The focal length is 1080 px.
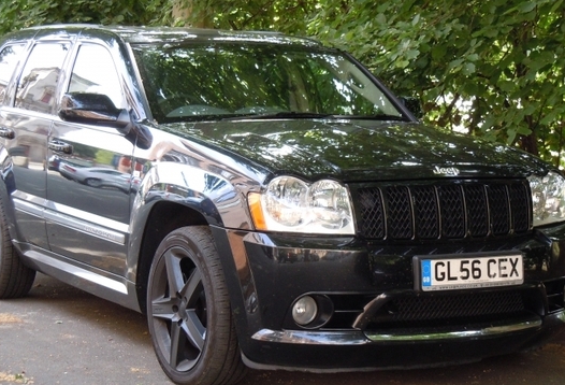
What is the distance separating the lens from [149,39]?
637 centimetres

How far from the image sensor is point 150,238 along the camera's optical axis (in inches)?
219

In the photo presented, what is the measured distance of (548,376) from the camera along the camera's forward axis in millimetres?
5612

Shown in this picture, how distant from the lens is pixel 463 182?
501cm

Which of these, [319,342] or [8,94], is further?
[8,94]

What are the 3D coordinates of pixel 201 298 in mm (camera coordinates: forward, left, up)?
(5253, 393, -512)

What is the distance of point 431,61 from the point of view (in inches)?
314

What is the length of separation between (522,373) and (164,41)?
276 centimetres

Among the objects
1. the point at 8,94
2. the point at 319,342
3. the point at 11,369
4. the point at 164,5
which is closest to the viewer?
the point at 319,342

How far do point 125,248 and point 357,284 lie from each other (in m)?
1.54

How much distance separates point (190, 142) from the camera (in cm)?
526

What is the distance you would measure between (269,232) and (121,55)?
1905mm

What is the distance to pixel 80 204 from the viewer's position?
20.1 feet

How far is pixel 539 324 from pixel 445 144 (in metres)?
1.02

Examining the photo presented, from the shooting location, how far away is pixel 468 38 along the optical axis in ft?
25.3

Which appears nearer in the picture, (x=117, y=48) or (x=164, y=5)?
(x=117, y=48)

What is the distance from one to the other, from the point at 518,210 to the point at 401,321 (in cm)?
82

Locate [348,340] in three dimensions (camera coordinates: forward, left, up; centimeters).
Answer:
(471, -29, -64)

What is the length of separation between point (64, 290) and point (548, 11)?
3.96 metres

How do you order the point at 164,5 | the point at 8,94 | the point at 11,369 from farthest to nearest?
the point at 164,5 > the point at 8,94 > the point at 11,369

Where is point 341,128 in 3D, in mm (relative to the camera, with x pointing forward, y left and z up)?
(5710, -308, 336)

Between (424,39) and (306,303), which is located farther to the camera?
(424,39)

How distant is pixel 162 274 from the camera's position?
5409 mm
